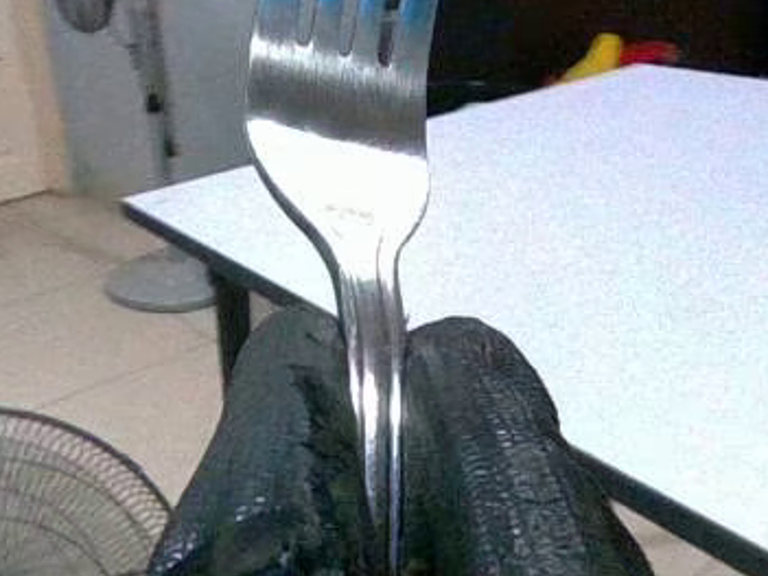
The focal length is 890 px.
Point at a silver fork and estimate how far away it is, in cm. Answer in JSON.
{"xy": [335, 104], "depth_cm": 11.3}
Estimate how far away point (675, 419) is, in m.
0.40
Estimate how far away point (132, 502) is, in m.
0.76
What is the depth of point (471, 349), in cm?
8.9
